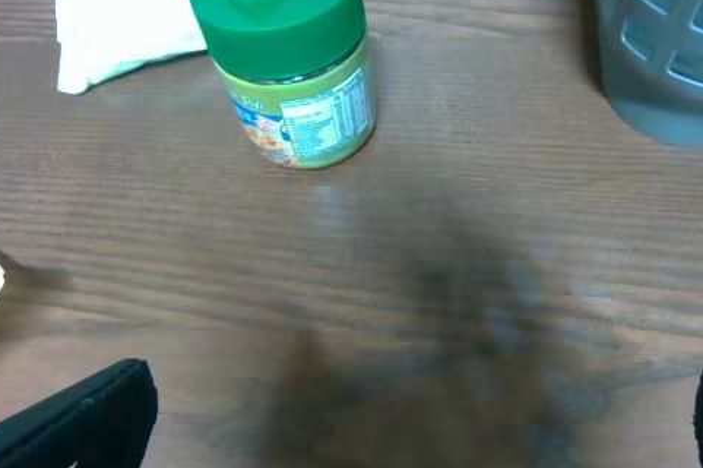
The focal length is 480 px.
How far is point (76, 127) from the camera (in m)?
0.263
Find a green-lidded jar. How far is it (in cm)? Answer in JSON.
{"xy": [278, 5], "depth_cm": 17.5}
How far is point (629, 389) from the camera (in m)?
0.174
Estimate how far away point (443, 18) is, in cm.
29.0
